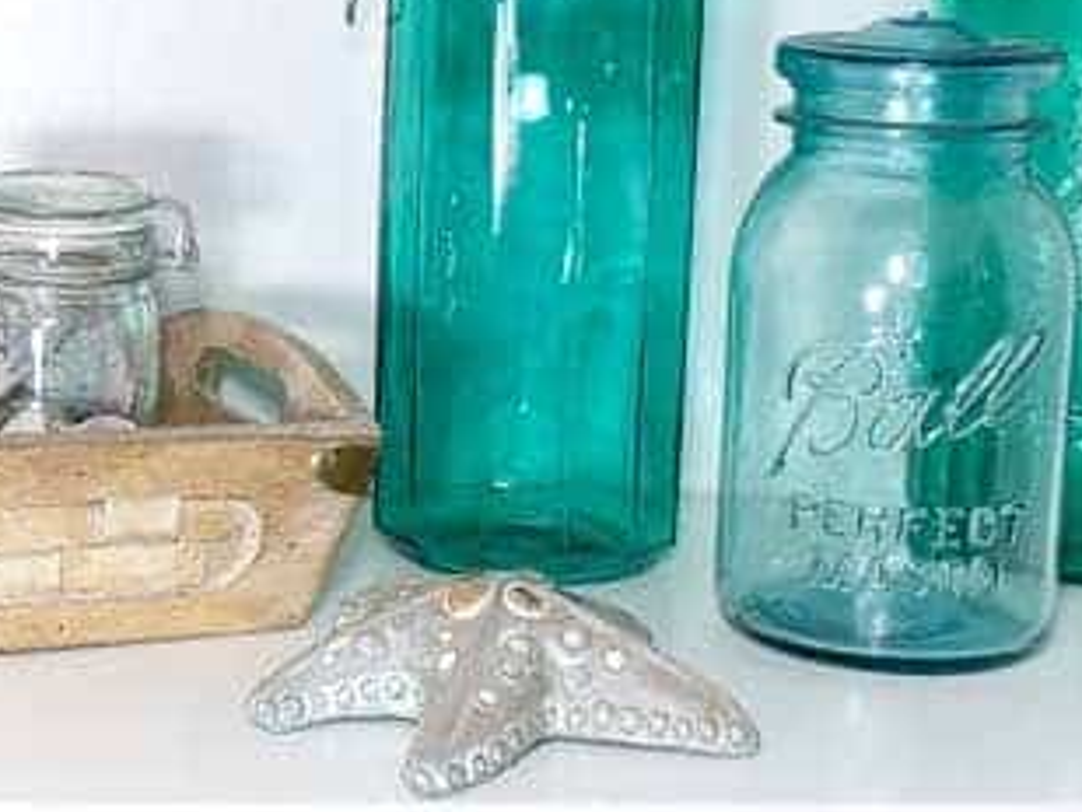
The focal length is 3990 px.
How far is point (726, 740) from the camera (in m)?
1.11
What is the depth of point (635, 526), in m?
1.28
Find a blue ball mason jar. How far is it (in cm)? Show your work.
Pixel: (901, 358)
Edge pixels: (880, 659), (915, 15)
Size in pixels = √((915 − 880)² + (659 − 15)²) = 645 px
Real size ≈ 19.3 cm
Depth = focal length × real size ÷ size in pixels = 3990 × 19.3 ÷ 645 = 119.4 cm
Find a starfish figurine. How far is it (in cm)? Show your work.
Pixel: (498, 680)
Edge pixels: (271, 673), (740, 705)
Size in pixels = √((740 − 271)² + (705 − 673)²) = 470 px
Real size ≈ 13.2 cm
Depth = focal length × real size ÷ size in pixels = 3990 × 13.2 ÷ 470 = 112.1 cm
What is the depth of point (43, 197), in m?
1.22
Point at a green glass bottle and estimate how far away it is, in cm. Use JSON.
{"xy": [541, 176], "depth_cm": 127.3}
